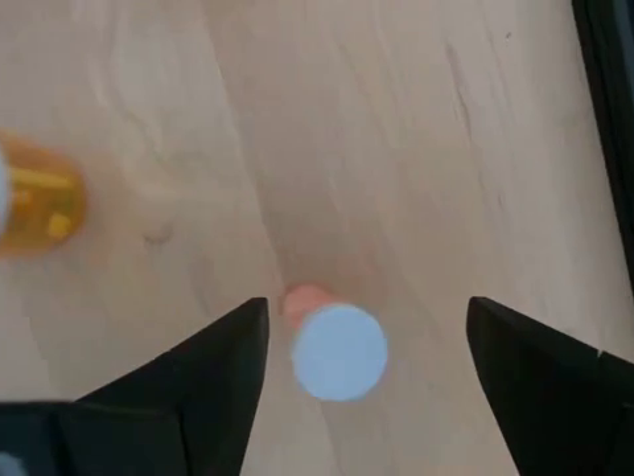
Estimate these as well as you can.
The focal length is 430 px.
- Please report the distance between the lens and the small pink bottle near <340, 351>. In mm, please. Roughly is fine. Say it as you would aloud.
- one hundred fourteen millimetres
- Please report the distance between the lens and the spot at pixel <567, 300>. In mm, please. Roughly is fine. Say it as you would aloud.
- one hundred ninety-four millimetres
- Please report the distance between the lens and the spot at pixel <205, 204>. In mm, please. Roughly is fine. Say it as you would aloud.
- one hundred sixty-eight millimetres
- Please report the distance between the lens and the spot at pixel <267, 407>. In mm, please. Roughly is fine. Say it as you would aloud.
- one hundred seventy-four millimetres
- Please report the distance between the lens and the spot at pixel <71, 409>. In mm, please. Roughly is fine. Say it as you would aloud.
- thirty-eight millimetres
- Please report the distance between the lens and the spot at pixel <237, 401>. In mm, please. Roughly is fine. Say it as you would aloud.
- eighty-one millimetres
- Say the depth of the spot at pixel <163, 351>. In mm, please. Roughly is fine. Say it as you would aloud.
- one hundred sixty-eight millimetres
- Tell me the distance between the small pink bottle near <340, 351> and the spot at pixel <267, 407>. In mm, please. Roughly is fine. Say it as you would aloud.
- seventy-seven millimetres
